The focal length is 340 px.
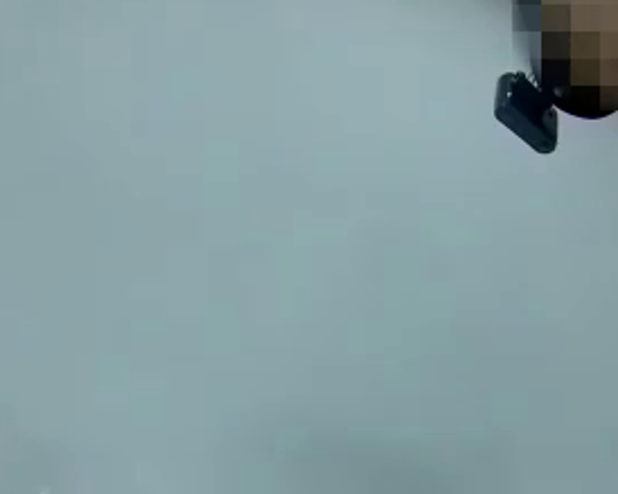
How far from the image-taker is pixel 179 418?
0.652 m

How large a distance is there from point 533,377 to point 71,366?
110.7 cm

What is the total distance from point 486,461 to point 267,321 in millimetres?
630

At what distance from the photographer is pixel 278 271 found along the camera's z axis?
29.43 inches

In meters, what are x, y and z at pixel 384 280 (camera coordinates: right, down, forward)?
(0.167, 0.072, 0.754)

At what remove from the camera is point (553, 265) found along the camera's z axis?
2.607 feet

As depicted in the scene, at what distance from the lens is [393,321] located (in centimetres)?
72.8

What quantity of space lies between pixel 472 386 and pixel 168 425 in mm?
699

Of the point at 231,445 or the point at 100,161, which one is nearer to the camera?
the point at 231,445

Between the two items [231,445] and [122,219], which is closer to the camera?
[231,445]

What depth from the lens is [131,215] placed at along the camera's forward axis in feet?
2.515

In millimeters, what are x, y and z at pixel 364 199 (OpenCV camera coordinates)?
(125, -112, 806)

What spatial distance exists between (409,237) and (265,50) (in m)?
0.616

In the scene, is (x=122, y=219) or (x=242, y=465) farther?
(x=122, y=219)

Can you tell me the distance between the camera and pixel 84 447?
0.614 m

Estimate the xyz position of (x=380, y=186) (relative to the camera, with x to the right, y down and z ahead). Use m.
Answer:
(0.163, -0.148, 0.818)

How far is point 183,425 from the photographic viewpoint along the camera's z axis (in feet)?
2.126

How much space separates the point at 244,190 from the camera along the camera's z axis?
0.795m

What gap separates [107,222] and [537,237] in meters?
1.061

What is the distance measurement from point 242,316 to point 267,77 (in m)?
0.592

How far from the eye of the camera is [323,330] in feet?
2.348
